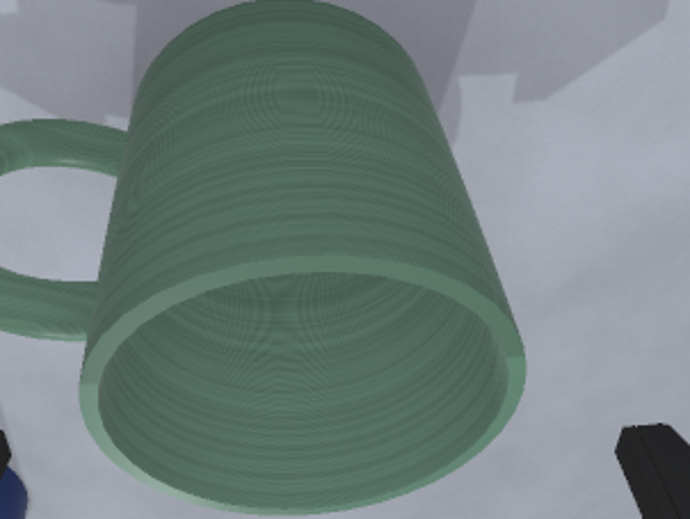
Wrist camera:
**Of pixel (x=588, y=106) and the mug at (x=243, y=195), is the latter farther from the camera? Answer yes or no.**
no

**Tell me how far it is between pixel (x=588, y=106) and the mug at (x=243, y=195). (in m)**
0.111 m

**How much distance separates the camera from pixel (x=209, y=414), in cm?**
14.9 cm

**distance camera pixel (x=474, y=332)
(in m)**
0.138 m

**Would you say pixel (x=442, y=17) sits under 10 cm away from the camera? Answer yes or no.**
no

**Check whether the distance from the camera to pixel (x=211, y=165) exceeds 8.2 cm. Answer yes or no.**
yes

